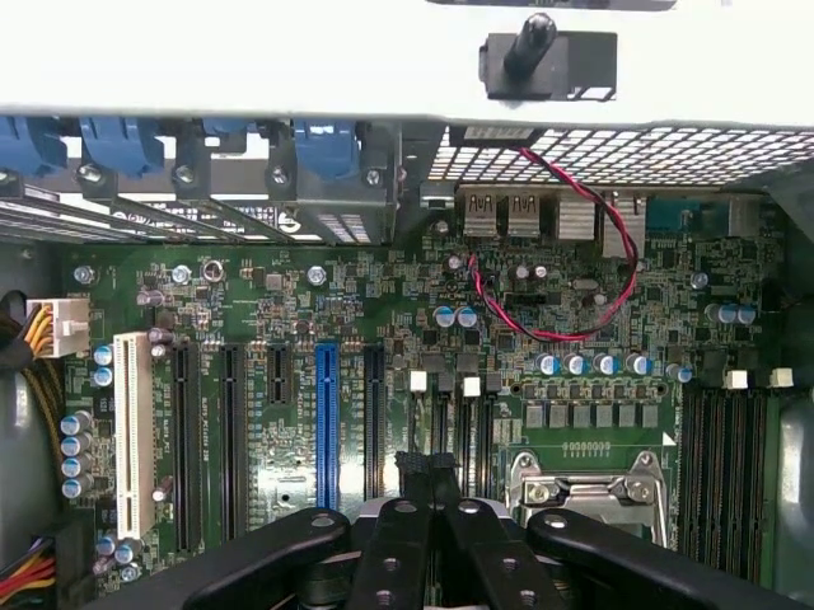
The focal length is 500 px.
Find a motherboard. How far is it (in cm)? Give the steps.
Location: (300, 362)
Opposite edges: (66, 401), (765, 388)
Span in pixels = √((765 - 66)² + (401 - 388)²) = 699 px
Physical span ≈ 30.4 cm
Distance = focal length × physical span / span in pixels = 500 × 30.4 / 699 = 21.7 cm
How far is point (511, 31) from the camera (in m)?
0.07
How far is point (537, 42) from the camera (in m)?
0.06
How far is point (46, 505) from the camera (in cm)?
21.3
